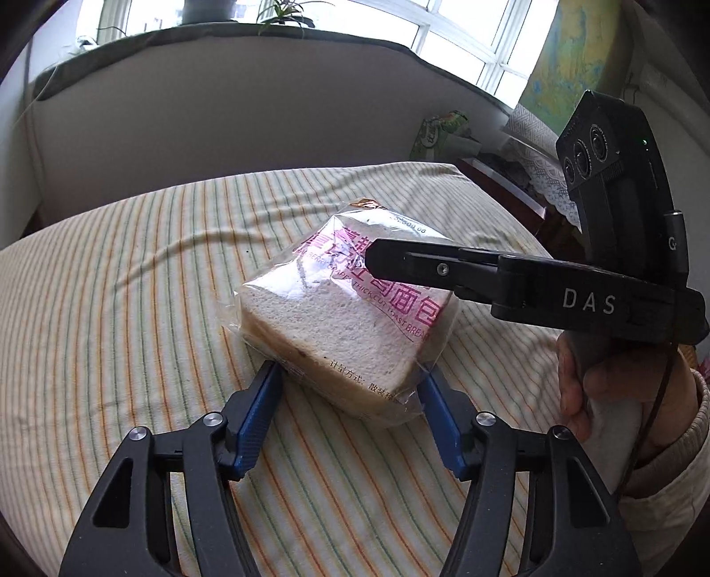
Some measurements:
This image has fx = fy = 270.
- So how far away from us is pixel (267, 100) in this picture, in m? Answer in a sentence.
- Along the camera's viewing axis, pixel (267, 100) is 0.475 metres out.
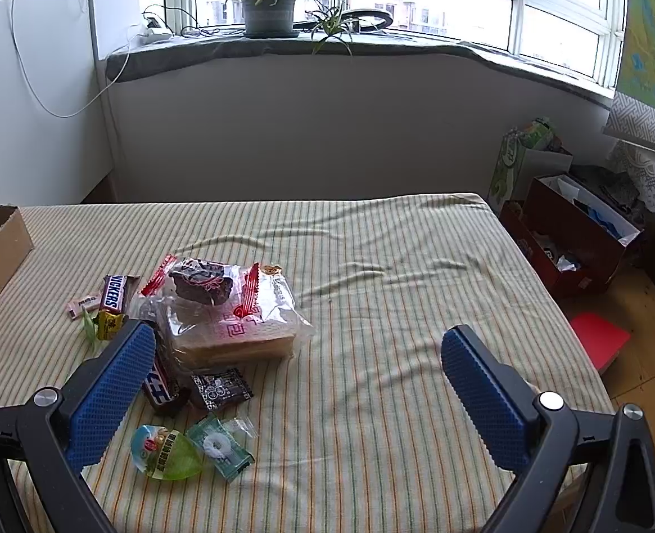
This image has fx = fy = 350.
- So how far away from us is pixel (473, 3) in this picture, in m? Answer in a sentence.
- Along the camera's viewing axis, pixel (473, 3) is 1.183 metres out.
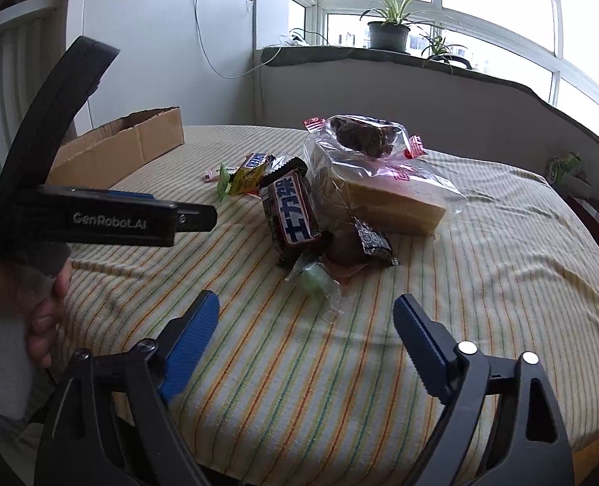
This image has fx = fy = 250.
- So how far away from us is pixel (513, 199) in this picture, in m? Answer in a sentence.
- Along the camera's viewing axis, pixel (513, 199) is 0.235 metres out.
